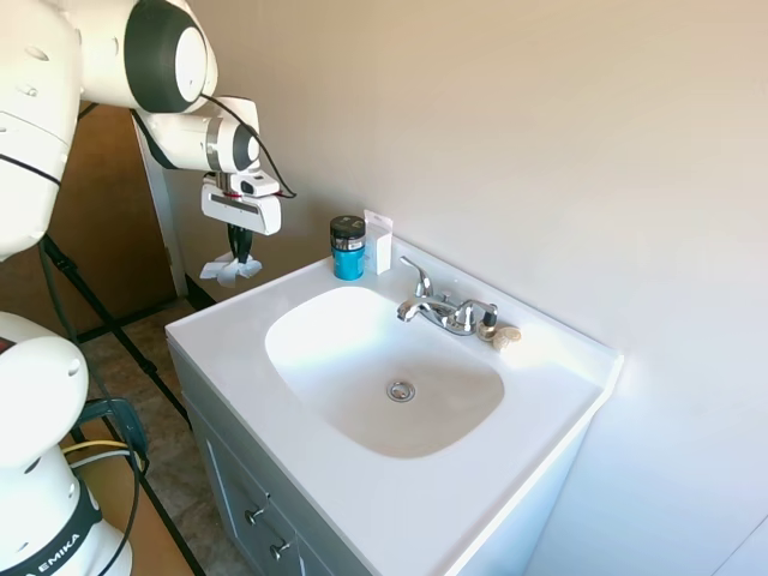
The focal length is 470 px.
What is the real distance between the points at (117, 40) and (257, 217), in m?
0.544
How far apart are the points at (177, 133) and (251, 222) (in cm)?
22.1
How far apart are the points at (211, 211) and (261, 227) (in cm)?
14.5
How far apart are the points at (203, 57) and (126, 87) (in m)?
0.079
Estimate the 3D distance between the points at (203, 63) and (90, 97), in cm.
11.3
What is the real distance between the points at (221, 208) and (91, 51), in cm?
59.1
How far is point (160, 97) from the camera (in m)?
0.446
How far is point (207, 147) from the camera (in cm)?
81.1
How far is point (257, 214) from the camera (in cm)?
94.8
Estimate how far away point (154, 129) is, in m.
0.748
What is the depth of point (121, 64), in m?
0.421
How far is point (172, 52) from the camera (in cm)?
42.7
